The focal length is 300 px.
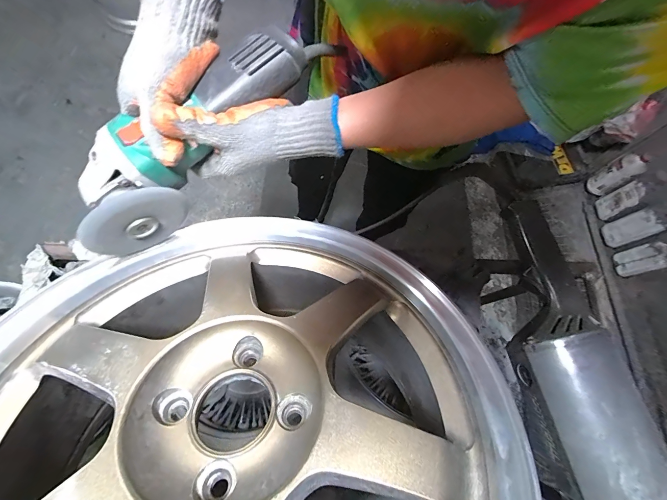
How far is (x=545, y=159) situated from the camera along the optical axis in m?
1.222

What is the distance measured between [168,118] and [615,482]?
521 mm

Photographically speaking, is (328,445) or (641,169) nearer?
(328,445)

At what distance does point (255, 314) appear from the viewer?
0.952ft

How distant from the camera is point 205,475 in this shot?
0.219 meters

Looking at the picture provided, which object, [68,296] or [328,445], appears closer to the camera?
[328,445]

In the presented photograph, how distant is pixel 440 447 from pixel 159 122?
332 millimetres

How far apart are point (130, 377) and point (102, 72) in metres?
1.560

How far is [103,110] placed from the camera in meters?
1.223

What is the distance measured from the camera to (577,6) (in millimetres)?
189

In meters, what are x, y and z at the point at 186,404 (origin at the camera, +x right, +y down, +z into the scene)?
(-0.126, 0.132, 0.260)

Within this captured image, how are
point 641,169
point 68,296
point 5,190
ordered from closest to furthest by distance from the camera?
point 68,296 → point 641,169 → point 5,190

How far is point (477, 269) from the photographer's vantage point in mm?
383

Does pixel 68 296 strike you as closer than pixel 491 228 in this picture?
Yes

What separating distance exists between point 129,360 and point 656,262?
141.8cm

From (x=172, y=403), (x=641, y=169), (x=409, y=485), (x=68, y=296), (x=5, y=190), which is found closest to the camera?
(x=409, y=485)

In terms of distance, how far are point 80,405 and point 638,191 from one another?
1.501 meters

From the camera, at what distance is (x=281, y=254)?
1.252 ft

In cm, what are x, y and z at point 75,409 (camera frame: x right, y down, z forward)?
(-27.1, 16.8, 32.0)

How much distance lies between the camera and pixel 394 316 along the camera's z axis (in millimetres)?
321

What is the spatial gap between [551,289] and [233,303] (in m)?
0.371

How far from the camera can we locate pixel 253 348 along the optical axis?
0.296 meters

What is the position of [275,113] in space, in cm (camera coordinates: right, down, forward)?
(-5.6, -13.2, 29.3)
